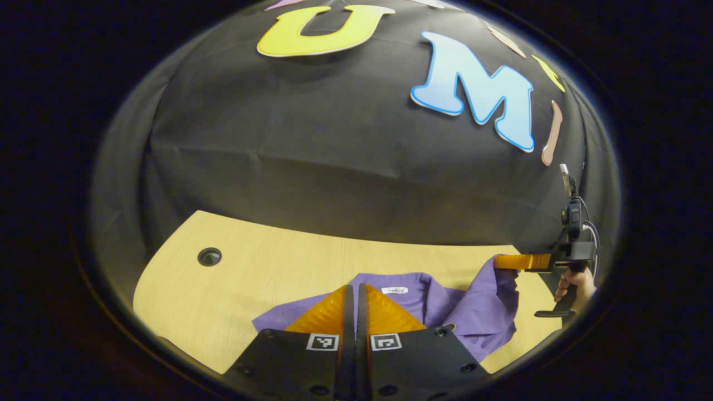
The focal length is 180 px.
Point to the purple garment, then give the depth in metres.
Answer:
[445,309], 0.266 metres

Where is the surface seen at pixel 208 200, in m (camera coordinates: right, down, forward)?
(-0.462, -0.016, 0.413)

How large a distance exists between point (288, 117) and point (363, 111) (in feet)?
0.53

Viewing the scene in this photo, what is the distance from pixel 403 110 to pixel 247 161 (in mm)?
382

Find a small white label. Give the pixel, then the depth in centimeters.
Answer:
(394, 290), 32.0 centimeters

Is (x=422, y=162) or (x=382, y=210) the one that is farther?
(x=382, y=210)

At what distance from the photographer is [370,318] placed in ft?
0.28

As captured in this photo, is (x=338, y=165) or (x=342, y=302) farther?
(x=338, y=165)

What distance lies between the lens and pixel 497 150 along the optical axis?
34.0cm

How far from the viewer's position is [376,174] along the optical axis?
38.3 centimetres

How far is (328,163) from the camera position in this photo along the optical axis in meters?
0.37

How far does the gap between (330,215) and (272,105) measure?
0.33m

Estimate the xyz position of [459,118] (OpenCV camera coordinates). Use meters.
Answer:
(0.236, -0.224, 0.311)

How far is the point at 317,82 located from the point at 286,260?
17.00 inches

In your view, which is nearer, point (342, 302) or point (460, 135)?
point (342, 302)

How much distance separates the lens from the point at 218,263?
0.26 m

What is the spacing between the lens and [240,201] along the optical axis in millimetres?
414

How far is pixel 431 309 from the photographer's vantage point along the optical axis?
267mm

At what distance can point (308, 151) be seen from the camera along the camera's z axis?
1.173 ft

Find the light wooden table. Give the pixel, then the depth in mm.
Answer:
[267, 267], 298 mm
